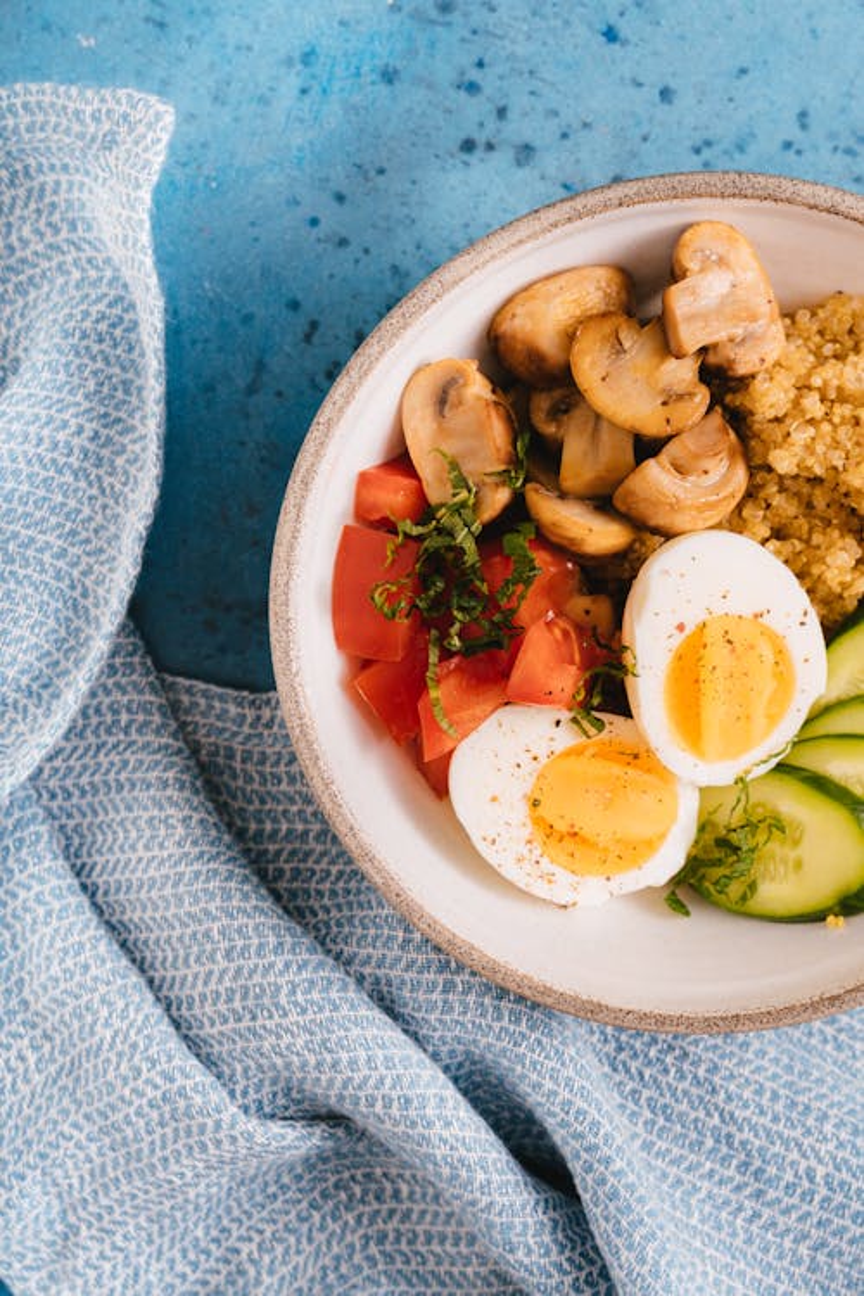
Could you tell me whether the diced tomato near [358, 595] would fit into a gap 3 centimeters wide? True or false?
True
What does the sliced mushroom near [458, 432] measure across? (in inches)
The real width of the sliced mushroom near [458, 432] is roughly 0.9 inches.
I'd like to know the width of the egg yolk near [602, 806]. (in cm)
For the egg yolk near [602, 806], the width is 3.0 centimeters.
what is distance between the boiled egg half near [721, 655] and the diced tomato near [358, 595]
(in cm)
The estimated distance from the diced tomato near [358, 595] to the boiled egg half near [721, 655] is 8.1 centimeters.
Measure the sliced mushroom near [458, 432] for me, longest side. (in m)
The maximum extent of the sliced mushroom near [458, 432] is roughly 0.035 meters.
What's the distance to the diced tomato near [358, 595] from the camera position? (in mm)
The diced tomato near [358, 595] is at a depth of 437 millimeters.
